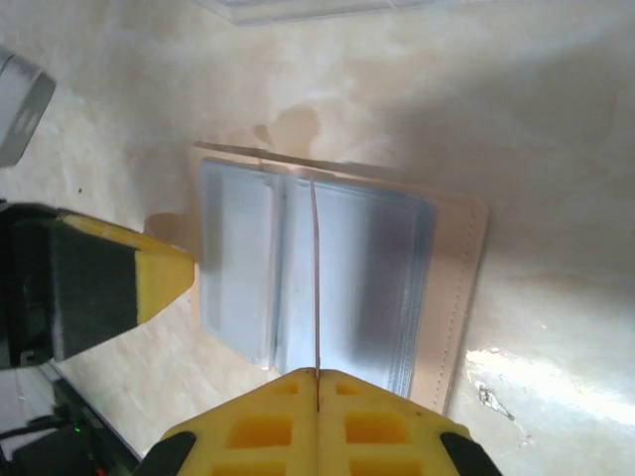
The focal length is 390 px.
From where this photo was taken, how far away is the point at <606, 424>, in cm? Digits only.
11.0

How far does the point at <213, 172> sit from the point at <419, 386>, in cm? Digits only.
13.6

The point at <104, 410> or the point at <113, 254>: which one is nearer the camera?
point at <113, 254>

Which has the larger depth value, the point at <419, 386> or the point at <213, 172>?
point at <213, 172>

For this image, determine the depth of the point at <205, 403>. (in cm) Digits only.
25.2

Next, the distance between the point at <104, 410> and the point at <113, 254>. (in cm) Digits only.
29.6

